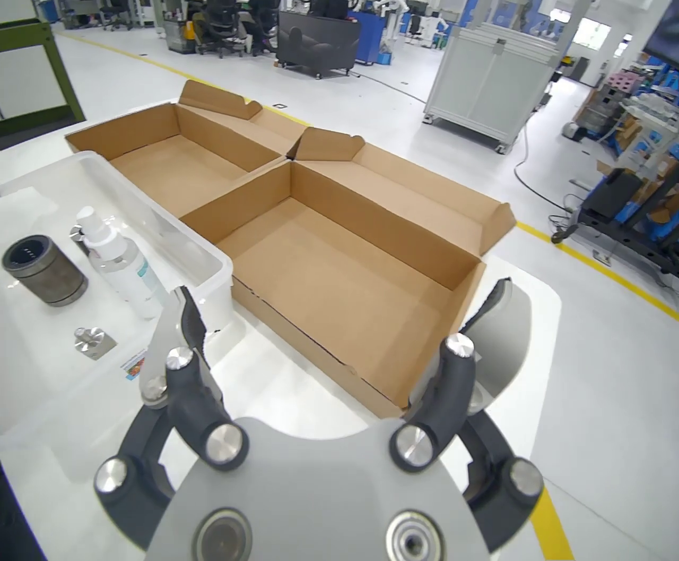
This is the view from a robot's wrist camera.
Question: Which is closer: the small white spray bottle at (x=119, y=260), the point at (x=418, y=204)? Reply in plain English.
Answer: The small white spray bottle at (x=119, y=260) and the point at (x=418, y=204) differ in depth, and the closer of them is the small white spray bottle at (x=119, y=260).

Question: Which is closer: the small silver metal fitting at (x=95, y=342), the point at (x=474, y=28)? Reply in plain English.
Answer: The small silver metal fitting at (x=95, y=342) and the point at (x=474, y=28) differ in depth, and the closer of them is the small silver metal fitting at (x=95, y=342).

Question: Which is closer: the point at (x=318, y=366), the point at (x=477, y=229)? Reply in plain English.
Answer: The point at (x=318, y=366) and the point at (x=477, y=229) differ in depth, and the closer of them is the point at (x=318, y=366).

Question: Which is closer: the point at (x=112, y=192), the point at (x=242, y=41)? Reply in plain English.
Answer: The point at (x=112, y=192) and the point at (x=242, y=41) differ in depth, and the closer of them is the point at (x=112, y=192).

